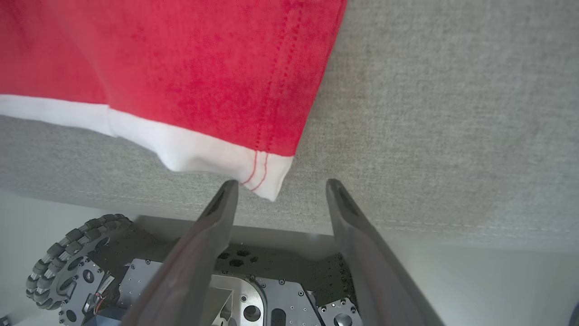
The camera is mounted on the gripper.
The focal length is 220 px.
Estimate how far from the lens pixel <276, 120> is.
It's roughly 9.1 cm from the lens.

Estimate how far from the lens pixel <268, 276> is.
It's roughly 32.9 cm from the lens.

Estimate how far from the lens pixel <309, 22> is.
It's roughly 7.7 cm from the lens.

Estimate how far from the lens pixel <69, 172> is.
It's roughly 13.2 cm from the lens.

